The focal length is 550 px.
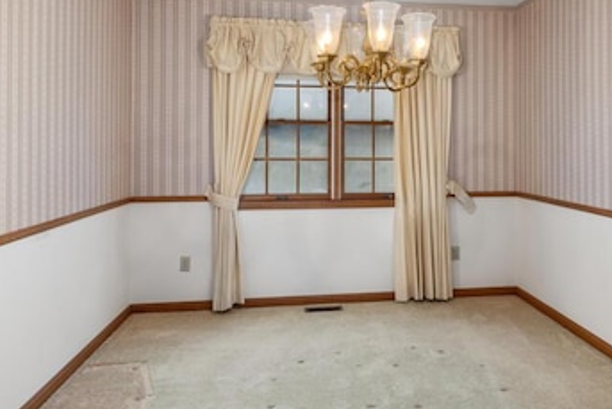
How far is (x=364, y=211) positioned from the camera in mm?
4904

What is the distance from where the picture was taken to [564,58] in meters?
3.96

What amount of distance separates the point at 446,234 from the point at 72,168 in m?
2.99

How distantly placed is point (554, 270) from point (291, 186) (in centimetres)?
231

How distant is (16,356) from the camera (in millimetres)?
2955

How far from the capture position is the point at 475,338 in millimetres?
3918

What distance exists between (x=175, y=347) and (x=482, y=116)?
3.16 metres

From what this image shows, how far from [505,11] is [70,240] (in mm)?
3977

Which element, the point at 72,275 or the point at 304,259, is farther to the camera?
the point at 304,259

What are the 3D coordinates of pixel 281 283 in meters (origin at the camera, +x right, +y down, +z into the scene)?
(-0.19, 0.66, 4.92)

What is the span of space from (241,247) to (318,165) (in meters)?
0.96

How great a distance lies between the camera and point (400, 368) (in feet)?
11.3

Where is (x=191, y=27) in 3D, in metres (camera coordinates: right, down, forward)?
(-0.94, -1.49, 4.68)

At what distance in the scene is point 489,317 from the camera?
4.39 metres

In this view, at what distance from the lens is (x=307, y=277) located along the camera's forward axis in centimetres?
493

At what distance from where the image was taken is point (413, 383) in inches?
128

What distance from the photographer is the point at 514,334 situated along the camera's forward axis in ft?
13.0

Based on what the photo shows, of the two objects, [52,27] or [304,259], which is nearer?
[52,27]

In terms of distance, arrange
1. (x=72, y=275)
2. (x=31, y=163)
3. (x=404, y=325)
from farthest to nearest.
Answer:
(x=404, y=325) > (x=72, y=275) > (x=31, y=163)

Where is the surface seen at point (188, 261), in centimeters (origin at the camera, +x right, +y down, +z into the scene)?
(-95, 46, 487)

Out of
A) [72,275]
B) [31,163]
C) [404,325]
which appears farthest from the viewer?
[404,325]

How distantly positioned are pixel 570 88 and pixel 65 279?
12.0 ft
